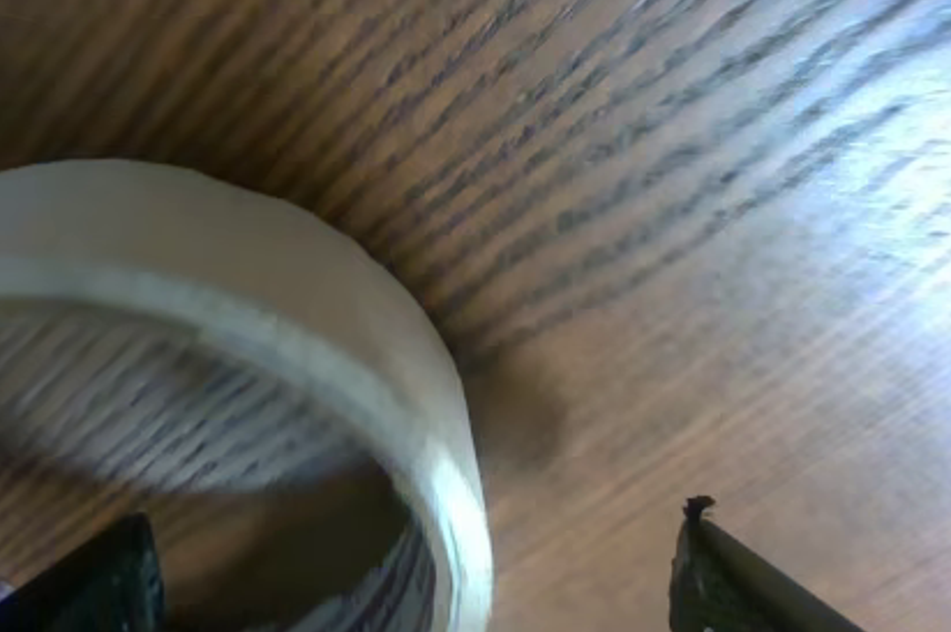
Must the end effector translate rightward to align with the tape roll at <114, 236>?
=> no
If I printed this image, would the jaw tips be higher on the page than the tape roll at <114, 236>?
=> no
